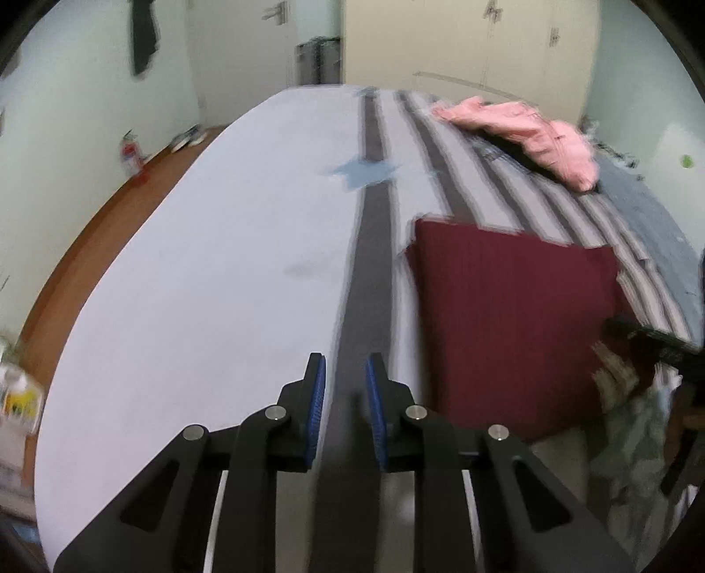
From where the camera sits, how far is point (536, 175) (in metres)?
0.387

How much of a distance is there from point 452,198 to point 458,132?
1.032ft

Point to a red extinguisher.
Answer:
[129, 154]

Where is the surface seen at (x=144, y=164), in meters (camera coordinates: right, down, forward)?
(-1.418, -0.911, 1.359)

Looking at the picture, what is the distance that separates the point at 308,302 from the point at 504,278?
6.03 inches

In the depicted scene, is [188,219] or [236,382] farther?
[188,219]

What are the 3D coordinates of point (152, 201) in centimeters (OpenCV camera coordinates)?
(-112.0, -53.3, 121.5)

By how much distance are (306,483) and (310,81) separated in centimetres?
181.6

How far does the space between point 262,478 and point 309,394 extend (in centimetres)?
3.9

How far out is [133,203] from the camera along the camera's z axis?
48.04 inches

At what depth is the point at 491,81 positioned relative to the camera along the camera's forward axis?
103.8 cm

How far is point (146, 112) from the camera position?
46.17 inches

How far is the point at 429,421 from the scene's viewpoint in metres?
0.075

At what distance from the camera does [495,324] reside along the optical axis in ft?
0.549

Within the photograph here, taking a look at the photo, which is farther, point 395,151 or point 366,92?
point 366,92

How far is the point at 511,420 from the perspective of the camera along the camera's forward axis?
13.5cm

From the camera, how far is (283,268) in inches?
8.90

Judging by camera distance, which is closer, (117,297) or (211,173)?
(117,297)
